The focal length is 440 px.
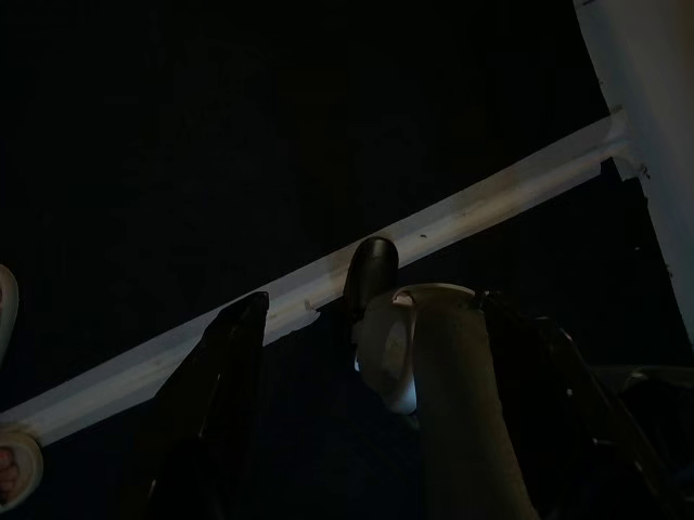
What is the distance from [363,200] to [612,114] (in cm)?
36.3

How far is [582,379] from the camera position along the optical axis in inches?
2.94

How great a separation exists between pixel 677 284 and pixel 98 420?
0.84 m

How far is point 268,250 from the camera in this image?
2.022ft

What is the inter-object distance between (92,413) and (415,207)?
540 mm

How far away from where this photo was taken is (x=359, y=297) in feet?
1.89

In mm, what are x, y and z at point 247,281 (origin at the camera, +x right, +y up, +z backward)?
(-144, -31, -617)

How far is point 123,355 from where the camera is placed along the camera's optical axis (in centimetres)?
61.0

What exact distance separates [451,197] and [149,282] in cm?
43.6

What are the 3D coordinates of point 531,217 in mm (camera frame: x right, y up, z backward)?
(256, 59, -620)

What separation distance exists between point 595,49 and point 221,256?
584 millimetres

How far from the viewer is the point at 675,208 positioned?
585 millimetres

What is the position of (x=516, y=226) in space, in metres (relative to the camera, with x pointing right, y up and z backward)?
(0.234, 0.045, -0.619)

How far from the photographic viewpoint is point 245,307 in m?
0.10

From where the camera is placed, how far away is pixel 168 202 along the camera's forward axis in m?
0.60

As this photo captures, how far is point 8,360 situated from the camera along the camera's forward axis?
1.969ft

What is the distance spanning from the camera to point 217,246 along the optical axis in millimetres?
610

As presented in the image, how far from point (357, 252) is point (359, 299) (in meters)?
0.07
